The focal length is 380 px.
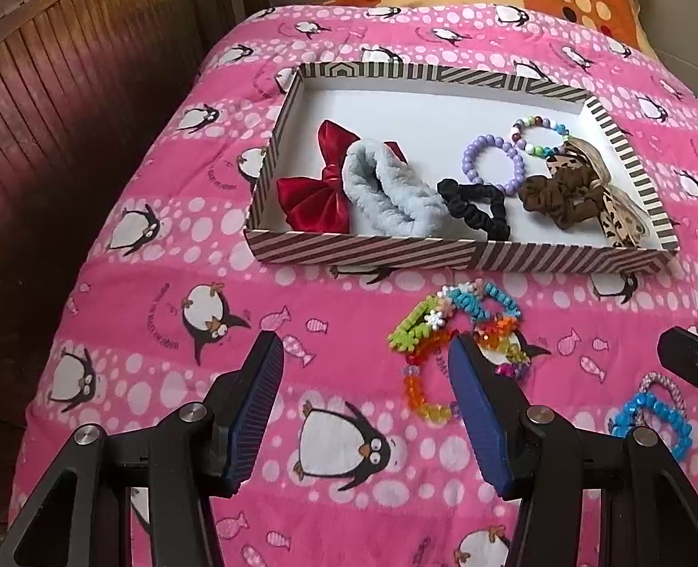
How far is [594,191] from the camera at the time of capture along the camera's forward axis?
0.252 meters

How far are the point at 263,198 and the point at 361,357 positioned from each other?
0.128m

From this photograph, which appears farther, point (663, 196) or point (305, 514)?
point (663, 196)

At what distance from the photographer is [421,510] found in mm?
176

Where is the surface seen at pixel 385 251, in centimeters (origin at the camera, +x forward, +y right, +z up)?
(23.3, 2.2, 2.0)

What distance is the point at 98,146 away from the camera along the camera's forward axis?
0.386 metres

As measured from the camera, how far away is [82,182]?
37.0 cm

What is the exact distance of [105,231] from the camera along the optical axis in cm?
27.9

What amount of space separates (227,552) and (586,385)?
238 millimetres

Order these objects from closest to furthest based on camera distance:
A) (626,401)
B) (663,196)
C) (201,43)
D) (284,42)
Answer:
(626,401) → (663,196) → (284,42) → (201,43)

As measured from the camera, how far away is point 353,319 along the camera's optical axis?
236 millimetres

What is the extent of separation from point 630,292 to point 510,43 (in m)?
0.368

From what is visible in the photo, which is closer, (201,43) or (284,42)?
(284,42)

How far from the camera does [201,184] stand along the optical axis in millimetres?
293

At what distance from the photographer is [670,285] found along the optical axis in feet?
0.771

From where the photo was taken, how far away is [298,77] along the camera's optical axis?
1.094ft

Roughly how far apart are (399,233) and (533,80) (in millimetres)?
266

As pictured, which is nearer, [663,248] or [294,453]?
[294,453]

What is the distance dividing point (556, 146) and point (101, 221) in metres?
0.552

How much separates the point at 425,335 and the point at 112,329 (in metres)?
0.215

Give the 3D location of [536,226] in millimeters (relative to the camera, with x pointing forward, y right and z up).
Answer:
(267, 147, 43)

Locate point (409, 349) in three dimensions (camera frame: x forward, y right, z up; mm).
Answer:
(215, 35, -39)

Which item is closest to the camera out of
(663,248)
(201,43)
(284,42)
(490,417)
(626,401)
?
(490,417)
